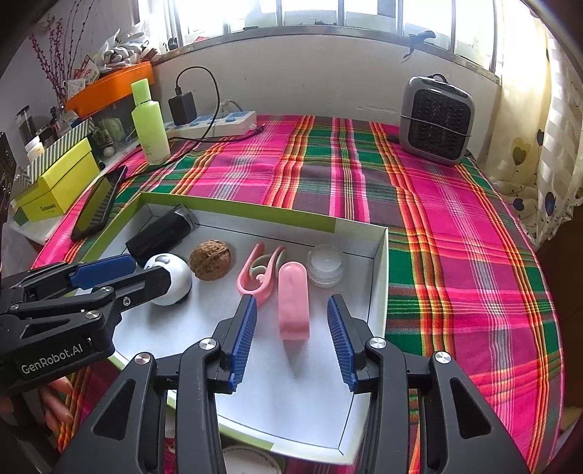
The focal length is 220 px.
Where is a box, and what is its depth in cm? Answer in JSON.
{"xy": [292, 405], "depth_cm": 10.6}
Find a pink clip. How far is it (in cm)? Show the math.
Pixel: (292, 293)
Edge pixels: (292, 261), (294, 339)
Size in pixels = √((294 - 292)² + (339 - 261)²) = 78 px
Real size ≈ 4.8 cm
Depth = focal length × real size / size in pixels = 220 × 4.8 / 78 = 13.5 cm
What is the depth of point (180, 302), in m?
0.153
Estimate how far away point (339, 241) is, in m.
0.169
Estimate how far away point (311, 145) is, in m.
0.316
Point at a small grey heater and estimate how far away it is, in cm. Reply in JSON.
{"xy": [438, 111], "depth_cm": 22.8}
